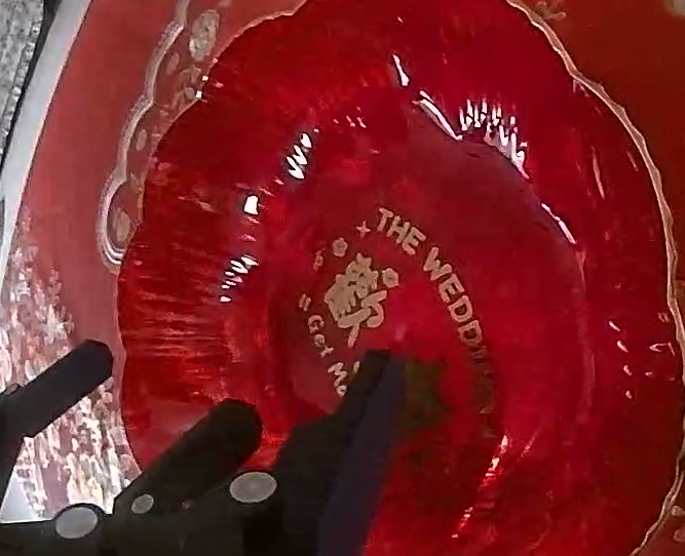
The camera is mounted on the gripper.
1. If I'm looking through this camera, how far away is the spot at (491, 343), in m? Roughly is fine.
approx. 0.18 metres
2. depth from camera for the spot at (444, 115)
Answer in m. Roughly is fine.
approx. 0.18 metres
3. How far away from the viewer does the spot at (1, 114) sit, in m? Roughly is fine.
approx. 2.94 metres
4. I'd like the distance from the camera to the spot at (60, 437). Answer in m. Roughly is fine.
approx. 0.40 metres
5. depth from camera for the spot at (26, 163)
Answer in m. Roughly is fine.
approx. 2.80 metres
